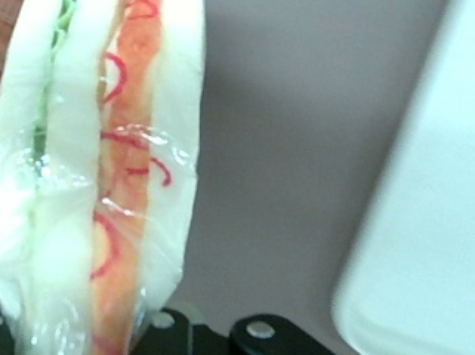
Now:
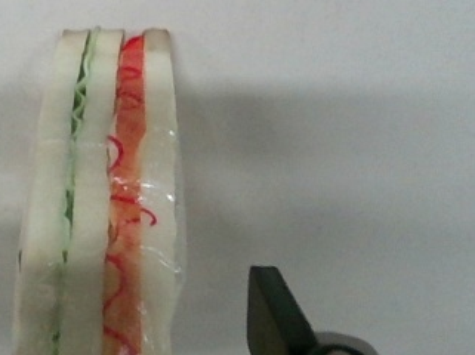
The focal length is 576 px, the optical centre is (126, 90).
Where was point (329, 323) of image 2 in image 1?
out of view
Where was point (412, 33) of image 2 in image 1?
out of view
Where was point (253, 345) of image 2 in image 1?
on the gripper
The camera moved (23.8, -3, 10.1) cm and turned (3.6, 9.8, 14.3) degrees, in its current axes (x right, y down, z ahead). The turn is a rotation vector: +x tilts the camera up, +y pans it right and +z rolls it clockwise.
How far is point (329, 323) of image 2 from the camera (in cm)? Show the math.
Same point in image 1: out of view, so can't triangulate
Depth by eye ~ 26.8 cm
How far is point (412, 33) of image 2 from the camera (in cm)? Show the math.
Same point in image 1: out of view, so can't triangulate
Depth by eye ~ 24.9 cm
